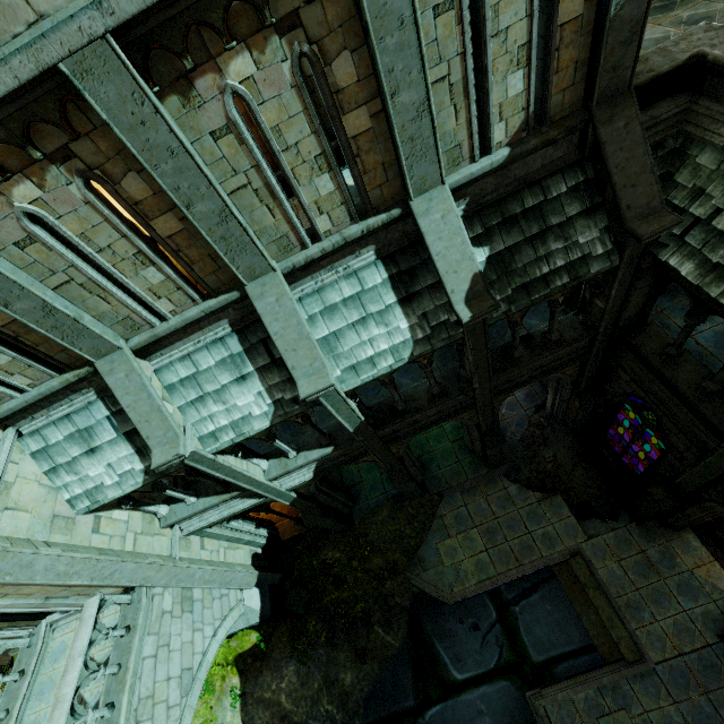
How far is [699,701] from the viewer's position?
9398mm

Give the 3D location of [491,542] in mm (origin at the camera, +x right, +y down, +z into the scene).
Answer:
(4562, 6355, 12750)

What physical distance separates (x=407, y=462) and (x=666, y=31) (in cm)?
1228

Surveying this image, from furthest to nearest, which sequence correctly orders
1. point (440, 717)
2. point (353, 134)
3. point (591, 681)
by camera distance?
point (440, 717) > point (591, 681) > point (353, 134)

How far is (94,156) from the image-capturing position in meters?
4.61

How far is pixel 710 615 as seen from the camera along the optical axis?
33.3 feet

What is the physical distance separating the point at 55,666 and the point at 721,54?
1829cm

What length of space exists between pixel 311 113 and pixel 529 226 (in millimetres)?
4331

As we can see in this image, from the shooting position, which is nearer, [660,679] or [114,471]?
[114,471]

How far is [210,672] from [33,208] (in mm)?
15523

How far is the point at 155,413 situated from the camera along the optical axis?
693 centimetres

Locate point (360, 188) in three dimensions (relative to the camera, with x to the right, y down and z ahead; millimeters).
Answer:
(-28, -2833, 5906)

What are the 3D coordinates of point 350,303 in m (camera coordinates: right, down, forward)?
(-0.23, -1.14, 7.07)

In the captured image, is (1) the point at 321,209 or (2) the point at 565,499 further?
(2) the point at 565,499

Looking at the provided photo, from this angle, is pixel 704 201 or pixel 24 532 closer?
pixel 704 201

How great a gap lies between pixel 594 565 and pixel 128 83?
1572 cm

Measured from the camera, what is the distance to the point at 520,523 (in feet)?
41.9

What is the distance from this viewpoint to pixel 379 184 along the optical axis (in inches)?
236

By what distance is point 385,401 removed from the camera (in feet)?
31.9

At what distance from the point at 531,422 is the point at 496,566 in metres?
5.36

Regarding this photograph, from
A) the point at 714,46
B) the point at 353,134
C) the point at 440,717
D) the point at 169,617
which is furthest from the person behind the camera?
the point at 440,717

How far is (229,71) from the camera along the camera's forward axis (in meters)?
4.37

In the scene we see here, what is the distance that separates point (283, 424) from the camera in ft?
38.1
